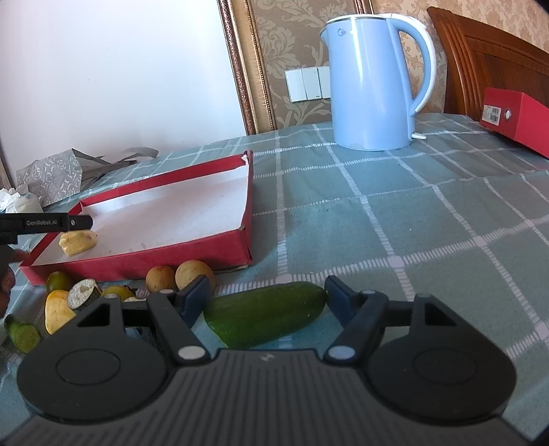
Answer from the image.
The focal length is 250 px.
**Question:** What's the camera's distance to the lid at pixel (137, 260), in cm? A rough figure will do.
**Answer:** 20

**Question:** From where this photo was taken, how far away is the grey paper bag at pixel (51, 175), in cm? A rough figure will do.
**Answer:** 50

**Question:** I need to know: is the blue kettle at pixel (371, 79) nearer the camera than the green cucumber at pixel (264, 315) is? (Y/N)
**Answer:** N

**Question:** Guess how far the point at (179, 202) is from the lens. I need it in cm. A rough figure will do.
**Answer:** 34

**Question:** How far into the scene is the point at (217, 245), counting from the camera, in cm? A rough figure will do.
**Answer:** 19

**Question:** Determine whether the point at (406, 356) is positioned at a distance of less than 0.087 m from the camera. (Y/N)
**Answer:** Y

